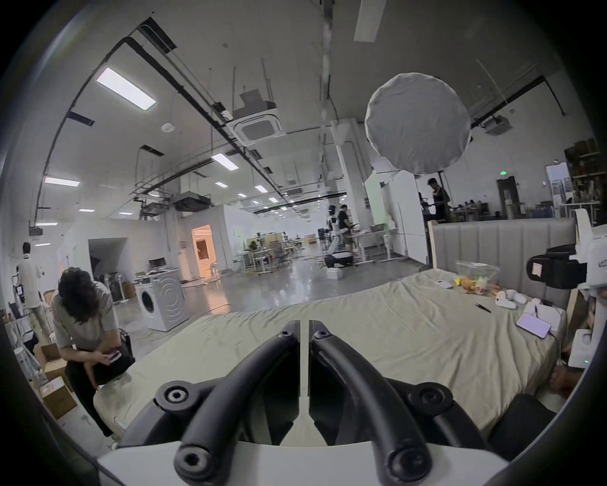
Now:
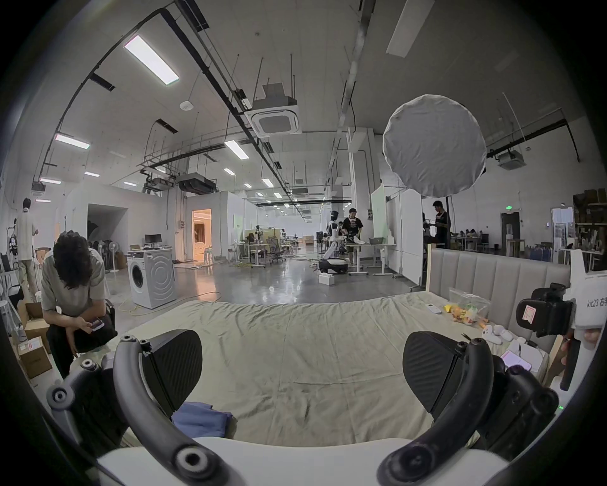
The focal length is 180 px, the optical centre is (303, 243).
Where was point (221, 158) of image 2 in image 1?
[211, 173]
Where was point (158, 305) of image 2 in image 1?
[173, 326]
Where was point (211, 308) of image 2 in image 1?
[224, 320]
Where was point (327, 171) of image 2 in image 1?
[318, 168]
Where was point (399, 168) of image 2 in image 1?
[386, 152]
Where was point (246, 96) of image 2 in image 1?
[225, 108]
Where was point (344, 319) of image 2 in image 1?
[356, 309]
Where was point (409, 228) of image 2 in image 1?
[407, 210]
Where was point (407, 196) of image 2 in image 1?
[400, 178]
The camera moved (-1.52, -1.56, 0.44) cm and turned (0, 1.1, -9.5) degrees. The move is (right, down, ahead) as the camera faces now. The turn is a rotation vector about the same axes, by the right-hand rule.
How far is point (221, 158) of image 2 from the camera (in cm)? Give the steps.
Same point in image 1: (211, 173)
Lens distortion: too large to triangulate
Depth ~ 670.7 cm
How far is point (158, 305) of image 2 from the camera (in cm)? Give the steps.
Same point in image 1: (173, 326)
Lens distortion: too large to triangulate
Depth ~ 194.5 cm
